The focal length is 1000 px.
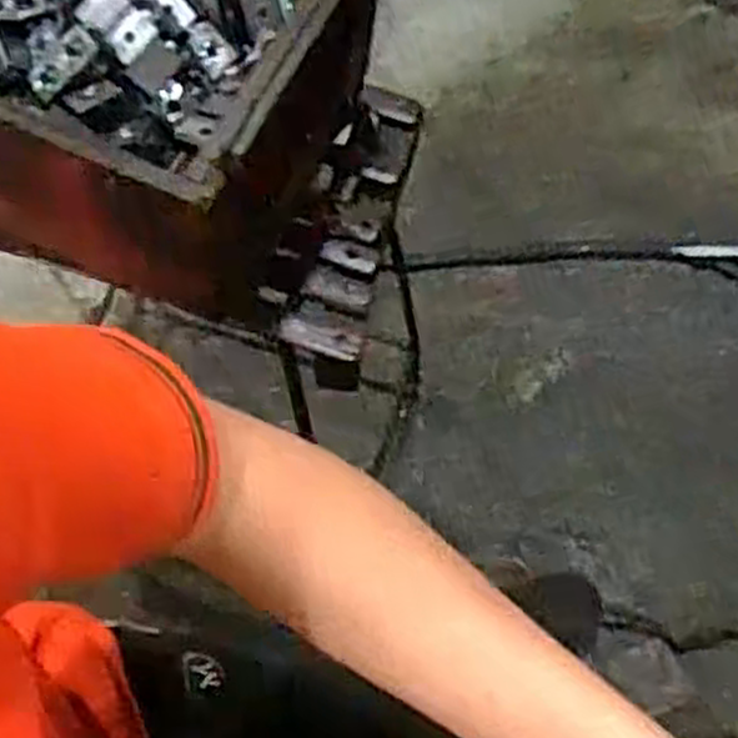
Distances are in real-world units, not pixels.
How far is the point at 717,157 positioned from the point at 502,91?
0.356m

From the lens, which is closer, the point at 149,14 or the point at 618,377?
the point at 149,14

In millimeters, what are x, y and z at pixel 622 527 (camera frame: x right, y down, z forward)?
(337, 212, 1386)

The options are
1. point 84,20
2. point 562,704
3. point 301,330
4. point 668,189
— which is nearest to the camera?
point 562,704

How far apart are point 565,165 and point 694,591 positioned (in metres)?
0.689

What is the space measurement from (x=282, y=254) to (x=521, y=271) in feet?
2.855

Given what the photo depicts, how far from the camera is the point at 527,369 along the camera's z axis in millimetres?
1458

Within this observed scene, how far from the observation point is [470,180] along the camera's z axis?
167.4cm

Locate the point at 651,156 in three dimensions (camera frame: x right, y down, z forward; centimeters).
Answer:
(44.1, -33.5, 161.7)

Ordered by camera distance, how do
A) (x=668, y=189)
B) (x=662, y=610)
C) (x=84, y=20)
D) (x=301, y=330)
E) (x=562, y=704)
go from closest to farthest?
(x=562, y=704) < (x=84, y=20) < (x=301, y=330) < (x=662, y=610) < (x=668, y=189)

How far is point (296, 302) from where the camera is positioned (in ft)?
2.355

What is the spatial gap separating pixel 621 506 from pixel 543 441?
0.131 meters

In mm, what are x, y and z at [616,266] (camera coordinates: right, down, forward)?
(366, -154, 1530)

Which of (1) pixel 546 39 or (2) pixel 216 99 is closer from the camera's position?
(2) pixel 216 99

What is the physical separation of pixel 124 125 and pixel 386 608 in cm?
36.2

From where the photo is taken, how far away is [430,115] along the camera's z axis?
174.2cm

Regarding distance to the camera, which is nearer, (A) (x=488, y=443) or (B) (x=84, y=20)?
(B) (x=84, y=20)

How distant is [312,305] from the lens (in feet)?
2.366

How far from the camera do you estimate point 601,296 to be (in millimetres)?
1517

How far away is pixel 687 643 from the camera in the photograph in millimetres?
1326

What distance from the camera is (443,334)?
1.512 m

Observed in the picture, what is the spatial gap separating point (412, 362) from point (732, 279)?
1.627 ft

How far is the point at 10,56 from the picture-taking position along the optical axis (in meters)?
0.615
